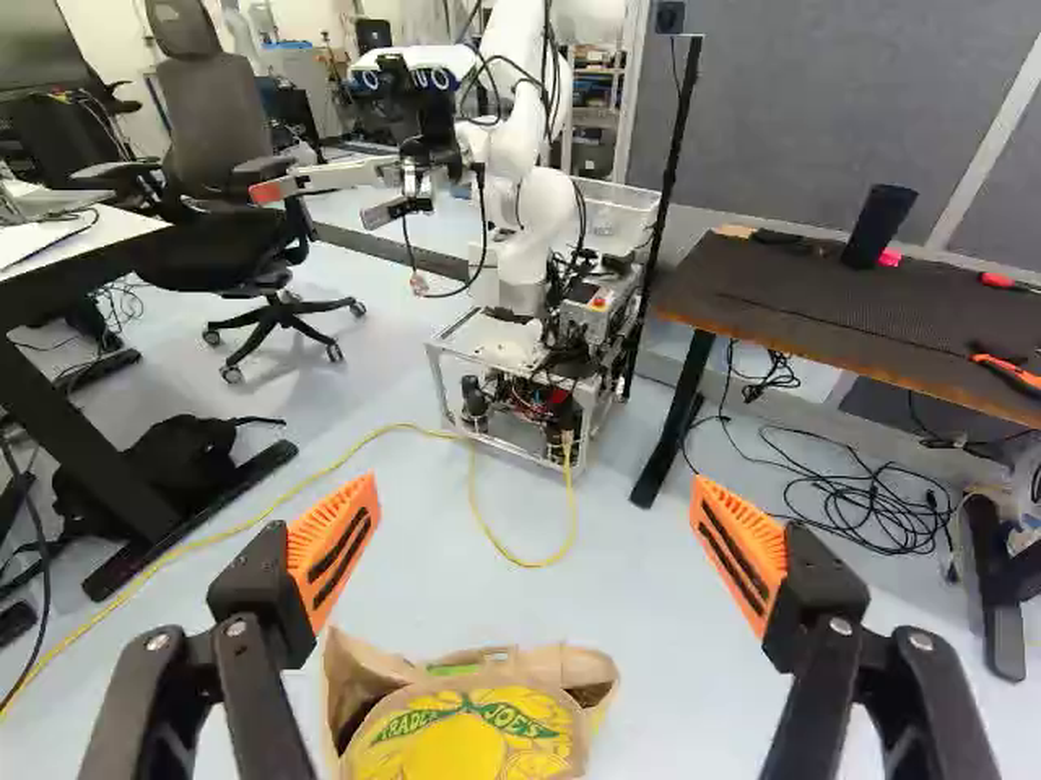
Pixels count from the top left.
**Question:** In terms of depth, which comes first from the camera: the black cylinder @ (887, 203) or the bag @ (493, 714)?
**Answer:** the bag

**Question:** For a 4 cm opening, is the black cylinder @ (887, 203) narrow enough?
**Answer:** no

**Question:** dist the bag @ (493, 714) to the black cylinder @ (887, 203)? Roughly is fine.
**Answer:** 123 cm

